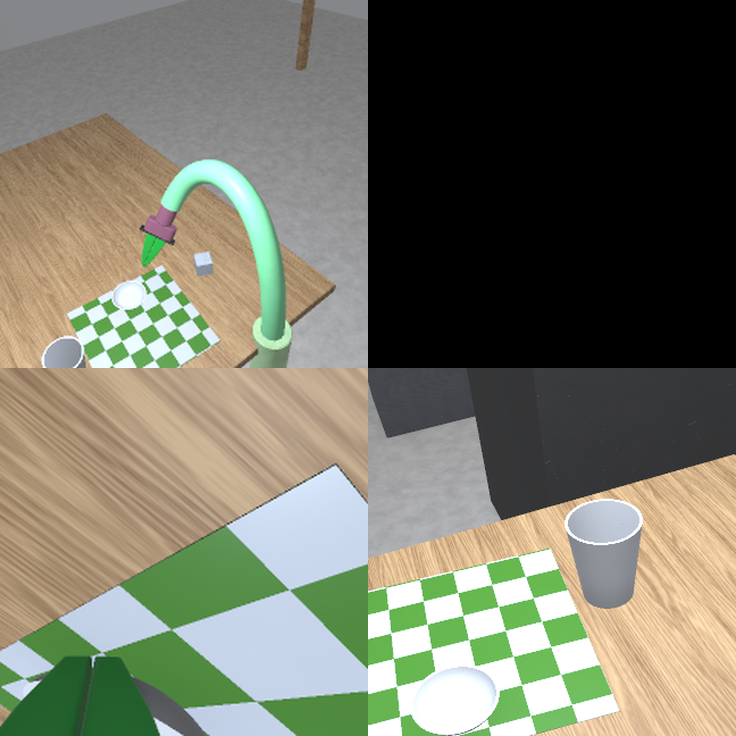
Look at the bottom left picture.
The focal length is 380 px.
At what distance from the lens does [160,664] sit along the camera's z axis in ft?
0.446

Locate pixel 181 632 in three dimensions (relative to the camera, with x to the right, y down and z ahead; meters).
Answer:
(-0.001, 0.025, 0.117)

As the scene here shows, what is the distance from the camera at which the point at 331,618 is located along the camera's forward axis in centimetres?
9.4

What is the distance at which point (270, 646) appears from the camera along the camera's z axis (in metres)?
0.108

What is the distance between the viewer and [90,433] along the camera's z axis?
0.078 meters

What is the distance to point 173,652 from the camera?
127 mm

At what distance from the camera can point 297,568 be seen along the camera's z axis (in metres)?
0.086

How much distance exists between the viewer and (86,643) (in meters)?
0.144

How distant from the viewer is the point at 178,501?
0.084 m

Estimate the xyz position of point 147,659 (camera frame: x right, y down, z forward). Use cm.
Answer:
(-1.3, 3.9, 13.6)

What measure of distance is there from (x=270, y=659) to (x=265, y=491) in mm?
57

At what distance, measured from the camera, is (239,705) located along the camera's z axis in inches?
5.45

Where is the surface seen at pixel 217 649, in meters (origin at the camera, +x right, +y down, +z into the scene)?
(0.010, 0.030, 0.118)
